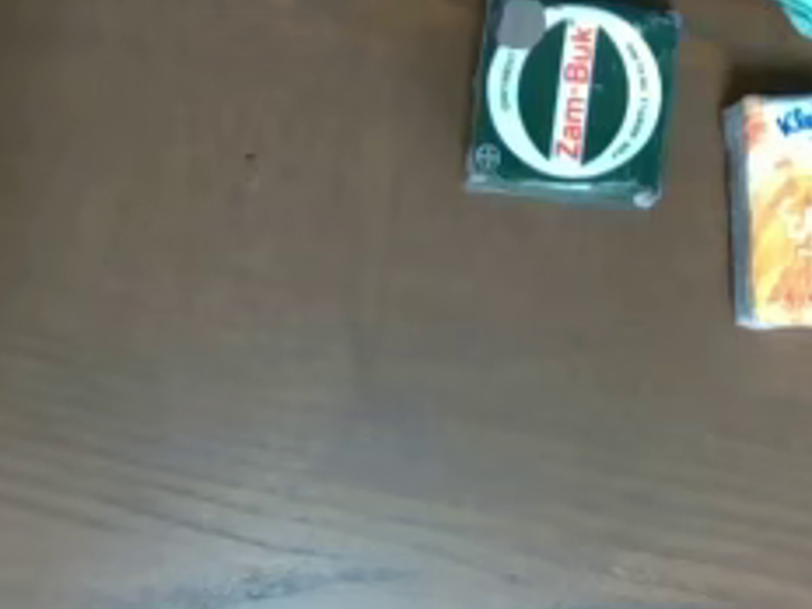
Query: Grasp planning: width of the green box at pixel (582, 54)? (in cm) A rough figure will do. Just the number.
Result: 6
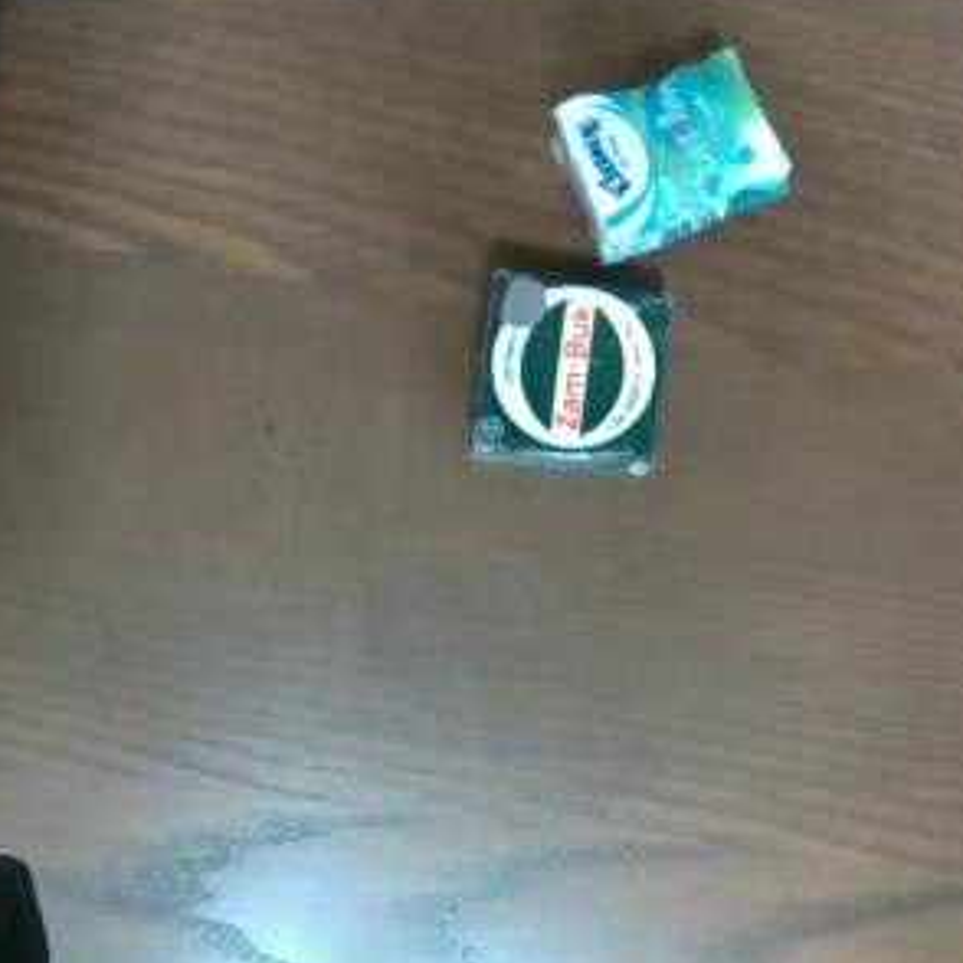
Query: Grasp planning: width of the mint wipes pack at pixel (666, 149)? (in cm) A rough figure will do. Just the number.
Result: 7
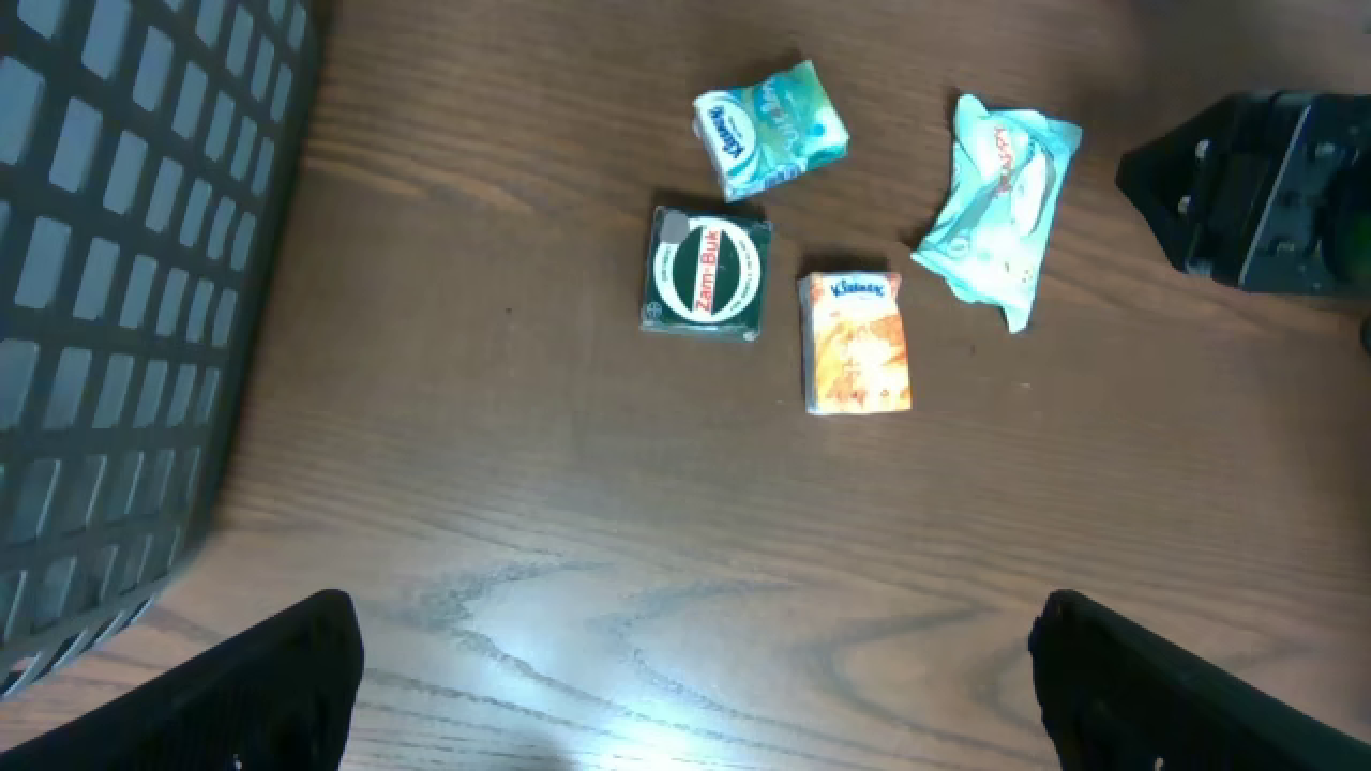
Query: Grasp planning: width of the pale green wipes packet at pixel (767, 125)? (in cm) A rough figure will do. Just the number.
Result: 7
